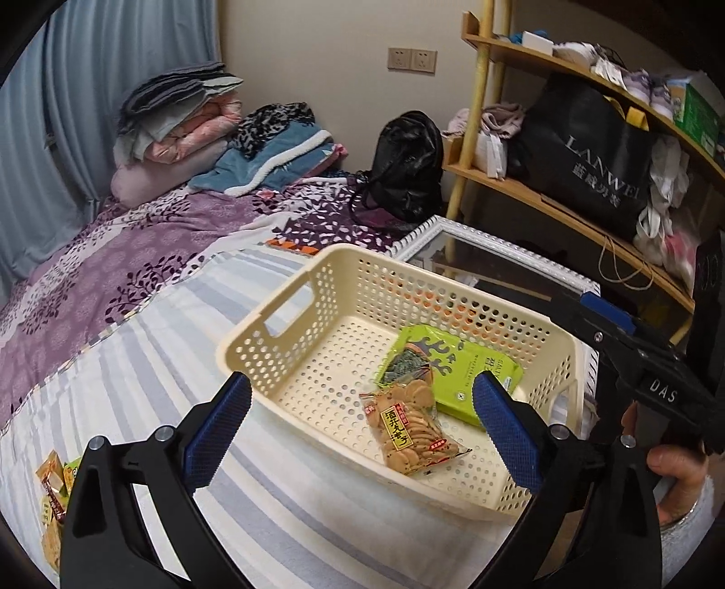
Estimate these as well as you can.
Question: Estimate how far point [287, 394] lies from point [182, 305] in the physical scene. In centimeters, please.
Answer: 27.0

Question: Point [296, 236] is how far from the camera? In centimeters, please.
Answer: 67.6

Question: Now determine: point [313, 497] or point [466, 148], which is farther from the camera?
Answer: point [466, 148]

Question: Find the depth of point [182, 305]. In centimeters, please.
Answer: 40.8

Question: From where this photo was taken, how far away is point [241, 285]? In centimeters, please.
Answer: 43.6

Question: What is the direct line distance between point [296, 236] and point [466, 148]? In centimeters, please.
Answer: 45.4

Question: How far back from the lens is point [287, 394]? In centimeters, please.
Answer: 28.5

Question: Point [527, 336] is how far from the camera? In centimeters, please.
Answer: 24.6

